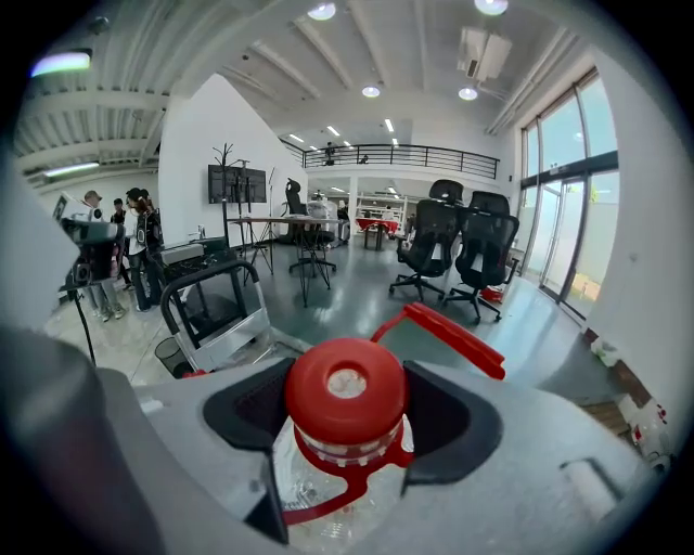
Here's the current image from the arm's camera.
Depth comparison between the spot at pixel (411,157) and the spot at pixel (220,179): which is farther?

The spot at pixel (411,157).

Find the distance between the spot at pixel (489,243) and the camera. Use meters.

About 1.10 m.

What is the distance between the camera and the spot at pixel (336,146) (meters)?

About 5.53 m.

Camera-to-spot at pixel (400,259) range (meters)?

About 1.73 m.

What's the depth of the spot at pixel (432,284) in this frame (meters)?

About 1.99 m.

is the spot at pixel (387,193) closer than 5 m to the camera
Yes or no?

No.

